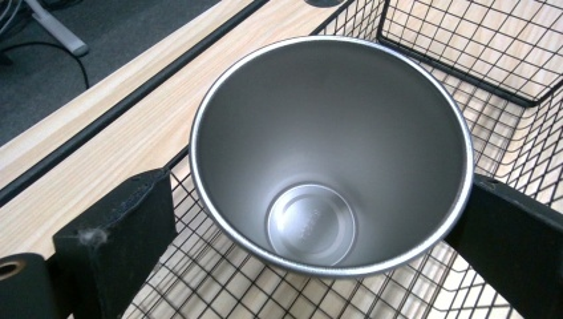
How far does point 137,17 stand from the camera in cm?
138.6

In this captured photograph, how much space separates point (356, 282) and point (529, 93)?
0.712 feet

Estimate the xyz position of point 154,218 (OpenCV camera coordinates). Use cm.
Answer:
(-3.2, 1.5, 7.2)

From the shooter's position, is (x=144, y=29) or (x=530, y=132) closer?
(x=530, y=132)

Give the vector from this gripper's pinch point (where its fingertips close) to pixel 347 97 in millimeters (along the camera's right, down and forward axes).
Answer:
(20, -35, 17)

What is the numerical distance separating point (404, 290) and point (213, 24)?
298 millimetres

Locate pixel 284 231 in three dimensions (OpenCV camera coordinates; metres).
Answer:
(0.002, 0.047, 0.187)

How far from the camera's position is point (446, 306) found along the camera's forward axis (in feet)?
0.547

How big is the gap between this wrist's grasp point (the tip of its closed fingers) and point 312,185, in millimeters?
81

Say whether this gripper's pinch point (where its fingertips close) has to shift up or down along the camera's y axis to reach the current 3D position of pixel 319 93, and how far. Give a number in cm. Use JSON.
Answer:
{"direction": "up", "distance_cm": 3.8}

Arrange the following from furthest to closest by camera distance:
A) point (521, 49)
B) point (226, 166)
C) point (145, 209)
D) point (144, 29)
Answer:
point (144, 29) > point (521, 49) > point (226, 166) > point (145, 209)

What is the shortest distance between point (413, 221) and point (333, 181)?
3.30 inches

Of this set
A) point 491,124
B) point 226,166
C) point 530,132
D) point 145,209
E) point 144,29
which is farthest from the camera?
point 144,29

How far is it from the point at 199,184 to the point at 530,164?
0.790ft

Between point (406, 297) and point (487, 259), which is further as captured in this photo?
point (406, 297)

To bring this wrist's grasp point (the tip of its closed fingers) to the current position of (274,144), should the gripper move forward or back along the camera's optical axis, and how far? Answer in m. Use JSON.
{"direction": "forward", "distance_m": 0.042}

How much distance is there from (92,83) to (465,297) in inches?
55.42

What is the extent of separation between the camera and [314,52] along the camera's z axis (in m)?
0.114

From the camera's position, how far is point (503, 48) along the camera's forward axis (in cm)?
26.8

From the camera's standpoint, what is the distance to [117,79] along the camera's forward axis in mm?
271

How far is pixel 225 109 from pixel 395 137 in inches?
2.83

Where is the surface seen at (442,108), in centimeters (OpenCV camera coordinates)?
(5.3, -1.7, 9.4)

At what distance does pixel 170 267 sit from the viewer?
0.600 ft

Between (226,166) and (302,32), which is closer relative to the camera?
(226,166)

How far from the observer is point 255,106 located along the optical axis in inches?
4.89

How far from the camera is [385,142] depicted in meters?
0.130

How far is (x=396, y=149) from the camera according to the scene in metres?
0.124
